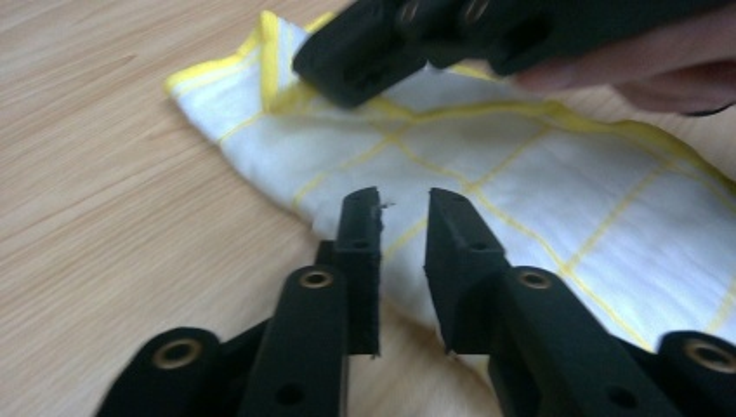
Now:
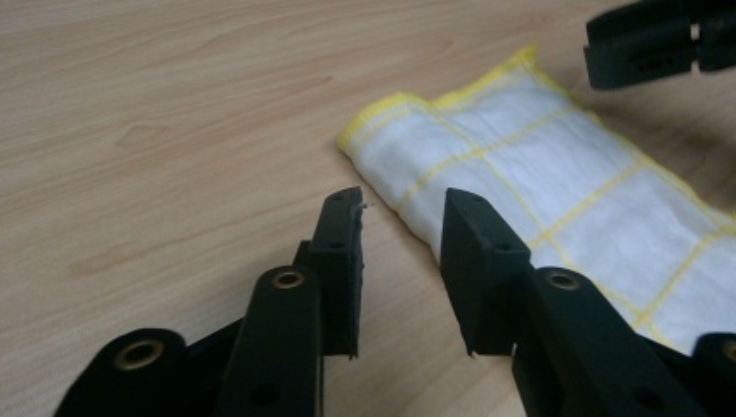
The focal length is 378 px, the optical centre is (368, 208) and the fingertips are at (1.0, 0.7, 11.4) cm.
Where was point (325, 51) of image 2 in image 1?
[129, 27]
